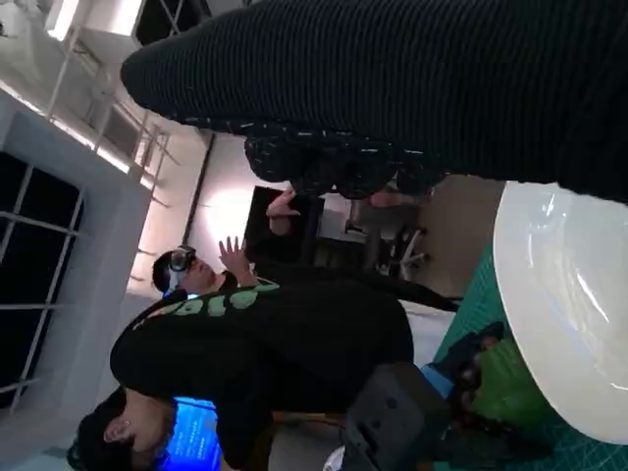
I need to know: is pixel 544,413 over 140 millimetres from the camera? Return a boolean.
true
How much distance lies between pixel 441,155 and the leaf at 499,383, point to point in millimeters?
roughly 318 millimetres
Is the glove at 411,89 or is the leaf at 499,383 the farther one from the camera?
the leaf
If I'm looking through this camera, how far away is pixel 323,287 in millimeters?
roughly 814 millimetres
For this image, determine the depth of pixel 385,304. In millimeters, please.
roughly 807 millimetres
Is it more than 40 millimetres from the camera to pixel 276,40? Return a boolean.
true
